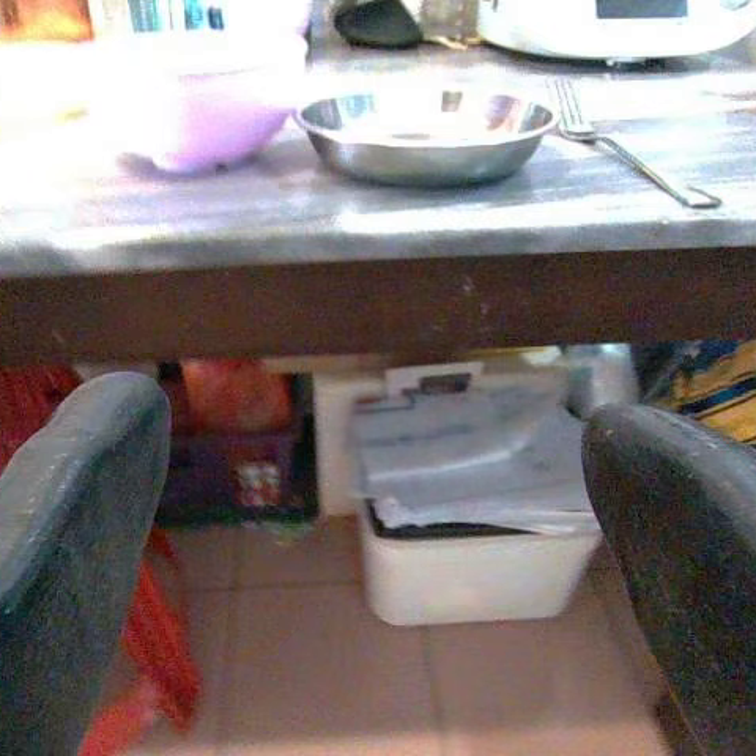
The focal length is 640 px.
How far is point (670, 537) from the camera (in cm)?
7.8
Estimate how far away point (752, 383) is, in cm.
77.3
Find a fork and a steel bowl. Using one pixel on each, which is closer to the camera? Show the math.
Fork: pixel (575, 129), depth ≈ 44.2 cm
Steel bowl: pixel (348, 137), depth ≈ 34.1 cm
Depths: 34.1 < 44.2
Closer: steel bowl
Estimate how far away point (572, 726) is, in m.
0.825
